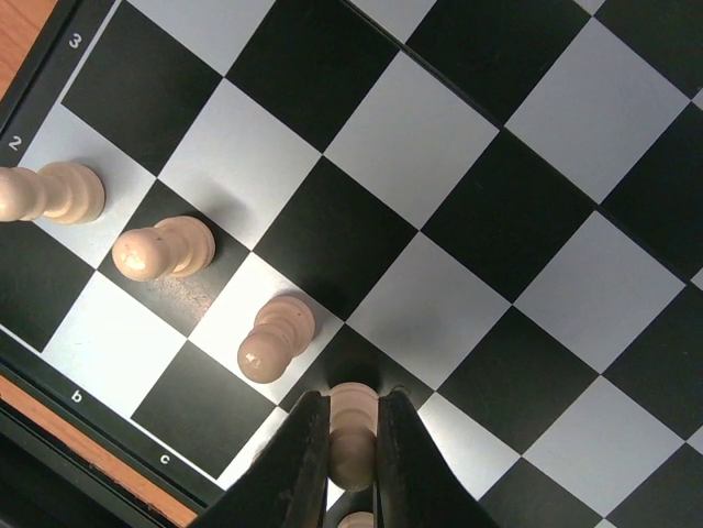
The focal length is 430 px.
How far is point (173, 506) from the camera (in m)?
0.15
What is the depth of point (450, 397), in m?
0.12
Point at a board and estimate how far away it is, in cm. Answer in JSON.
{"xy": [465, 176], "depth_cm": 10.9}
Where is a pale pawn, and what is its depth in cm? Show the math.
Location: (281, 334)
Opposite edges: (255, 321), (294, 357)
Size in the image = √((294 - 255)² + (357 - 321)²) = 53 px
Real size ≈ 1.2 cm
Depth = focal length × real size / size in the image = 430 × 1.2 / 53 = 9.7 cm
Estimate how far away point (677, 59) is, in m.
0.10
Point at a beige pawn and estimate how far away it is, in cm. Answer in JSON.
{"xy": [64, 191], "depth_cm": 10.3}
